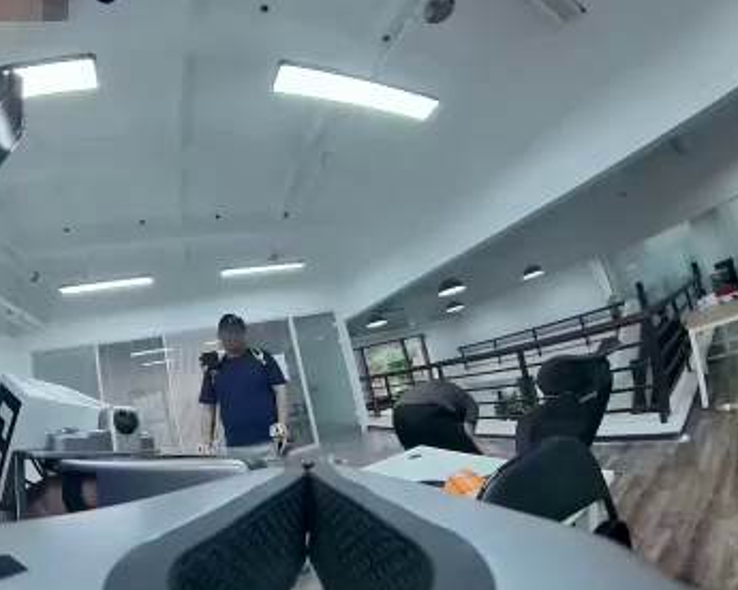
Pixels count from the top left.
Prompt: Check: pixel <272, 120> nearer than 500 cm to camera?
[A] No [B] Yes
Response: B

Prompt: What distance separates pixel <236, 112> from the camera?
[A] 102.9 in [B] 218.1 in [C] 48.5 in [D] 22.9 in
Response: A

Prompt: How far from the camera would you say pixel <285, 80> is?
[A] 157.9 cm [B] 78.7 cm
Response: A

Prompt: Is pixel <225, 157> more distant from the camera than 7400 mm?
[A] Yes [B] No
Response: B

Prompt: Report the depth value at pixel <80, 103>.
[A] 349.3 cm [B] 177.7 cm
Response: B

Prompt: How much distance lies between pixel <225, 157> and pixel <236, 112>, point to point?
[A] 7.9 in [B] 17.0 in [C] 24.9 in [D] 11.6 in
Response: C

